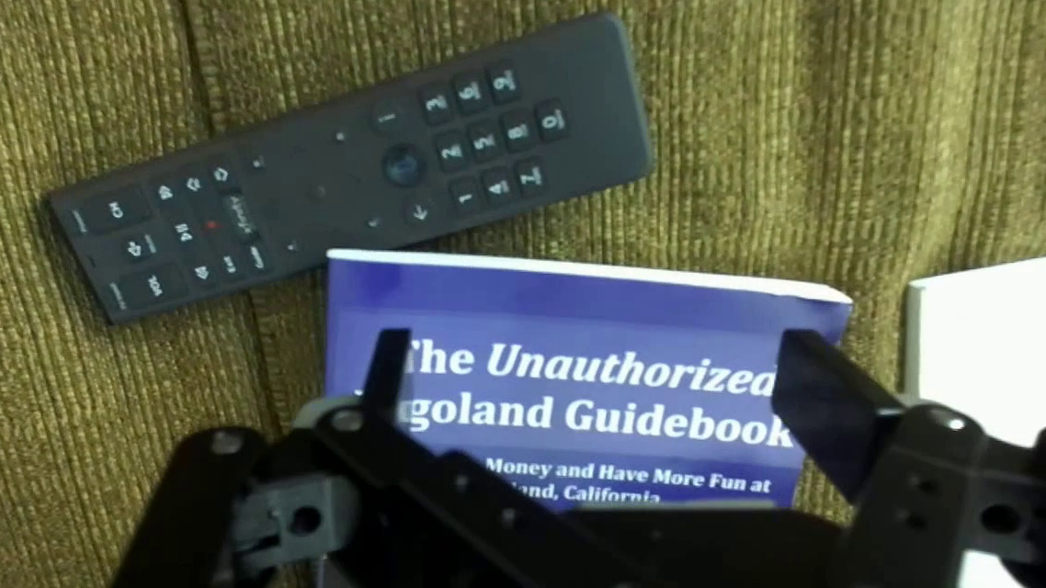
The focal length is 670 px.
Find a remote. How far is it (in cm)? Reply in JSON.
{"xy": [500, 133], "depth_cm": 18.3}
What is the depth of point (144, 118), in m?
0.212
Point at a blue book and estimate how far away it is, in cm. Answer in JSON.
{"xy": [594, 367], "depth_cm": 20.8}
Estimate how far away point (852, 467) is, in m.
0.129
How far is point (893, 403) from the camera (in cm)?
12.5
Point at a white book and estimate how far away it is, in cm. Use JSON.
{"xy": [974, 308], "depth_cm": 20.9}
